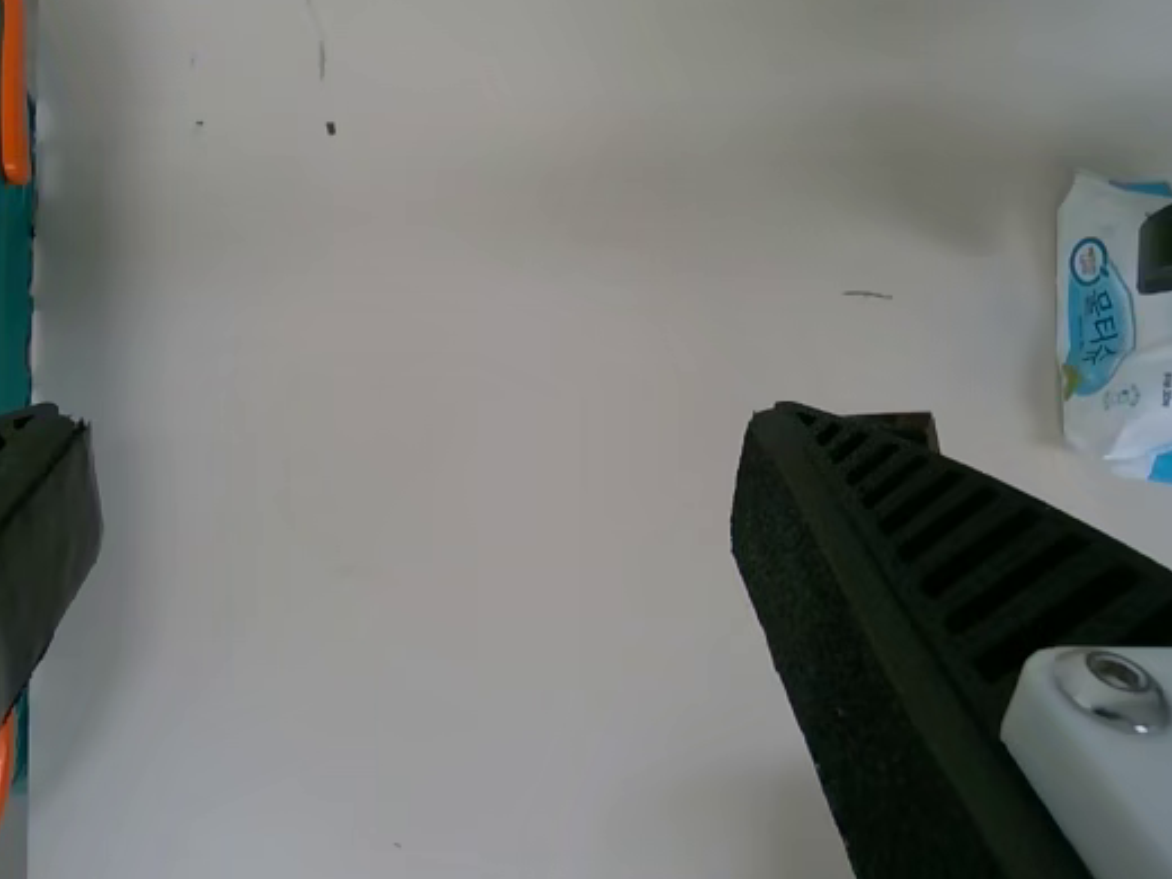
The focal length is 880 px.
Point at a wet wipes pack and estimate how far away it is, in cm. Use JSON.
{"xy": [1125, 341], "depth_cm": 37.1}
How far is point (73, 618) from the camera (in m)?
0.341
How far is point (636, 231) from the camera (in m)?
0.402
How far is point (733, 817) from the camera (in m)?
0.343
